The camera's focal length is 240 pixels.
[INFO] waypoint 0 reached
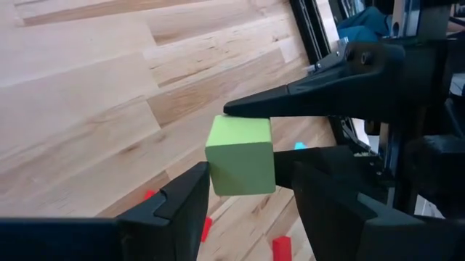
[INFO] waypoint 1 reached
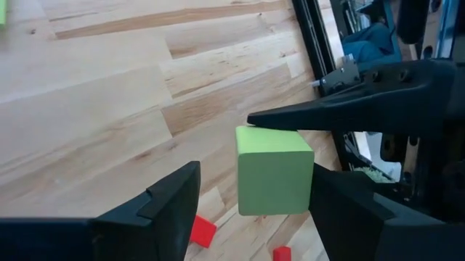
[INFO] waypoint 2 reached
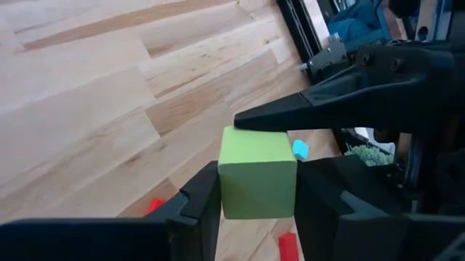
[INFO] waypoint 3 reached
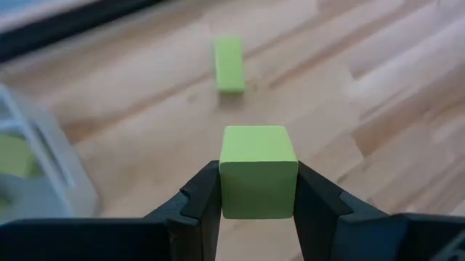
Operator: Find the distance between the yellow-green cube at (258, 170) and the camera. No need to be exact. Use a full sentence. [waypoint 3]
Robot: The yellow-green cube at (258, 170) sits 9 cm from the camera.
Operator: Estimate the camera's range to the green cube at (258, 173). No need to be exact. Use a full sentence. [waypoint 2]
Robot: From the lens, the green cube at (258, 173) is about 9 cm away.
